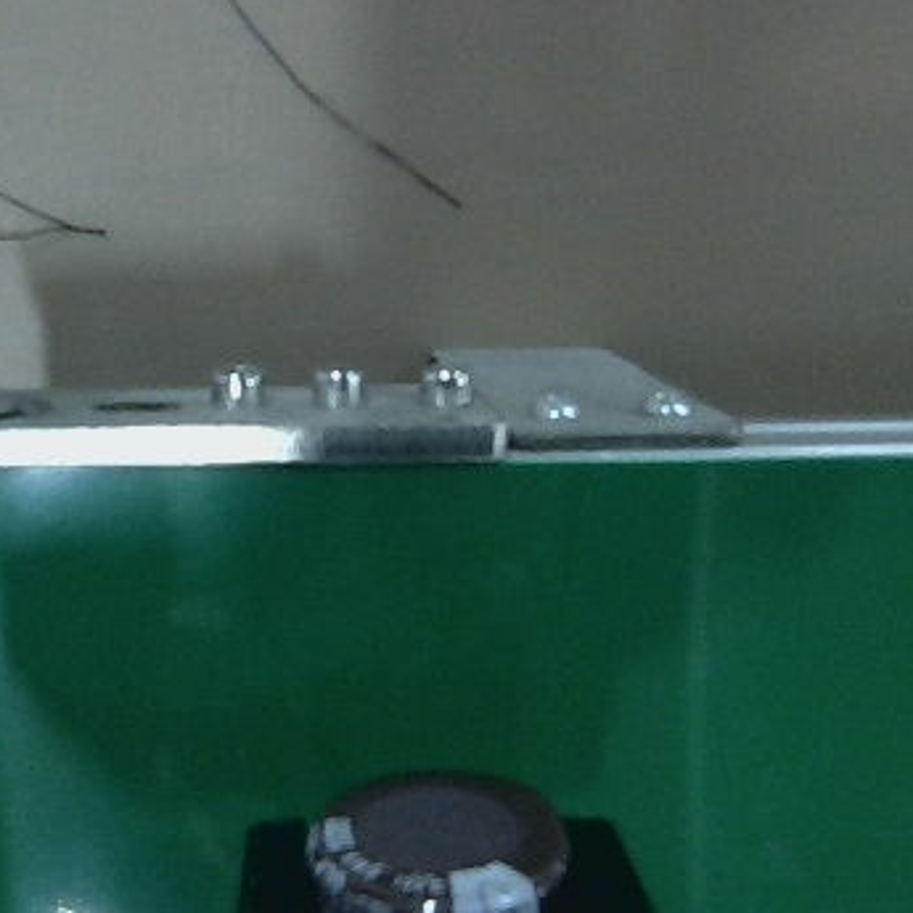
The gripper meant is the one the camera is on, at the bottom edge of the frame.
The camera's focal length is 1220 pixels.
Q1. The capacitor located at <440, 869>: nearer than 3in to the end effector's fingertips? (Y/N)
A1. Y

